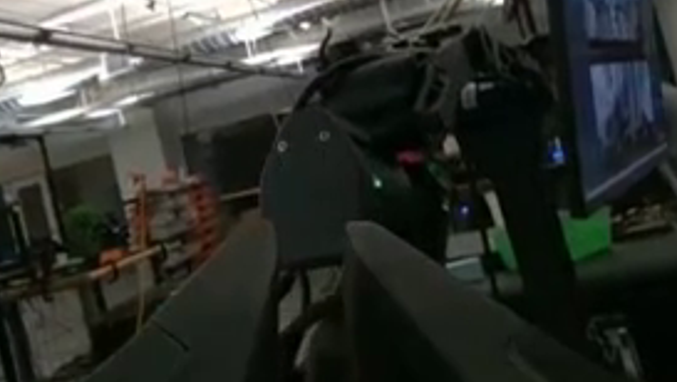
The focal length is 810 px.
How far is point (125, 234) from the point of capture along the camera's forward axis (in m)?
5.12

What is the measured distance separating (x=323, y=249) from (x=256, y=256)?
0.28m

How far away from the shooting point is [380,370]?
3.52 inches

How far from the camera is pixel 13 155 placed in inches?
203.90

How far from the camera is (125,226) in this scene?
5.13 metres

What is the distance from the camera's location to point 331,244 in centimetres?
37.2

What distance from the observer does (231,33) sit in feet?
17.60

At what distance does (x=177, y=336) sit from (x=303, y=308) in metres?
0.31

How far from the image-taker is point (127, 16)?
5176 mm

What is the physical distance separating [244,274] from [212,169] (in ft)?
16.98

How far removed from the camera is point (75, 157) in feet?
17.20

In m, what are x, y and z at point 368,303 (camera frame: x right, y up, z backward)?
(0.003, -0.012, -0.092)

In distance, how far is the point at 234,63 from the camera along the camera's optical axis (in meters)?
5.36

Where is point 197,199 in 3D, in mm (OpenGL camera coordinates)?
(-927, -55, -5161)

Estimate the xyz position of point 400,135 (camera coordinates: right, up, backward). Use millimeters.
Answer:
(32, 31, -438)
